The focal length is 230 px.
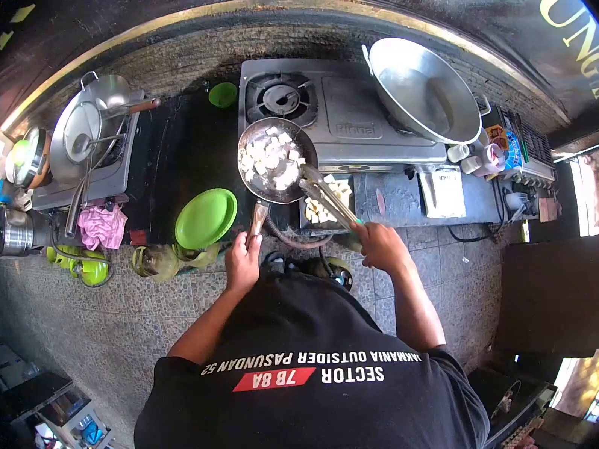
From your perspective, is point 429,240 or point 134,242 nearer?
point 134,242

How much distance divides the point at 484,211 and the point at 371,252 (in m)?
0.977

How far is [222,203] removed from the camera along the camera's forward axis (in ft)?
2.431

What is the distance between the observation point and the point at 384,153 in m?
0.686

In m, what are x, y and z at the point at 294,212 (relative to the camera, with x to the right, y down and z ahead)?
(-0.018, -0.041, 0.781)

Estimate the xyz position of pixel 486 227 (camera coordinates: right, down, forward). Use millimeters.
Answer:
(1713, 28, 1608)

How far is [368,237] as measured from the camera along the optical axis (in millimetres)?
432

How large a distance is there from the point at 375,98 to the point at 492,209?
2.924 ft

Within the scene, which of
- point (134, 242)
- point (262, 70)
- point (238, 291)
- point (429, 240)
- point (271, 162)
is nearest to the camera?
point (238, 291)

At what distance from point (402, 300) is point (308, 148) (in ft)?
1.462

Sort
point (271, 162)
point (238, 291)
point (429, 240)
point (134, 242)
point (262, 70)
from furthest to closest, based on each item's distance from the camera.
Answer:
point (429, 240) → point (134, 242) → point (262, 70) → point (271, 162) → point (238, 291)

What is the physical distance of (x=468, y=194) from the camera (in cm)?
90.0

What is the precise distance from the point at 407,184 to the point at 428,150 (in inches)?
7.11

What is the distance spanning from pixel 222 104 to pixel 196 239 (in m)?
0.526

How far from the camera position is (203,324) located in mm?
397

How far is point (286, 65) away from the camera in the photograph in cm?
65.7

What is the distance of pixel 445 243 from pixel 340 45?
1559 millimetres

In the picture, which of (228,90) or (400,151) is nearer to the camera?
(400,151)

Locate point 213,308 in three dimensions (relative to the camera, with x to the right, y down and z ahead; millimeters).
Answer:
(-178, 174, 432)

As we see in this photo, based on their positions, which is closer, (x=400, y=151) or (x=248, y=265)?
(x=248, y=265)

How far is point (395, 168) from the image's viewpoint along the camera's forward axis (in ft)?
2.436

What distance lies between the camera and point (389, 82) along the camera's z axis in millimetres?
627

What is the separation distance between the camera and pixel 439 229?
1.522 m
